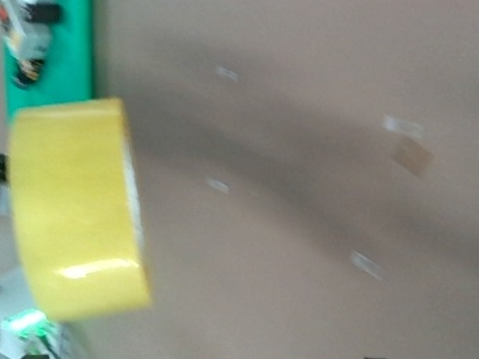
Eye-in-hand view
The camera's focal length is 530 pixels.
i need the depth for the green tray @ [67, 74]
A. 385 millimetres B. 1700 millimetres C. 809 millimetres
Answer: C
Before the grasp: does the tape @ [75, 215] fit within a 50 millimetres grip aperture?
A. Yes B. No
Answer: B
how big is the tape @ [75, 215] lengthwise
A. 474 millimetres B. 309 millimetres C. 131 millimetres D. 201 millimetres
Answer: C
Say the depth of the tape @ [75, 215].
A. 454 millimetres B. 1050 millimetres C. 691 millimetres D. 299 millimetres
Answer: D
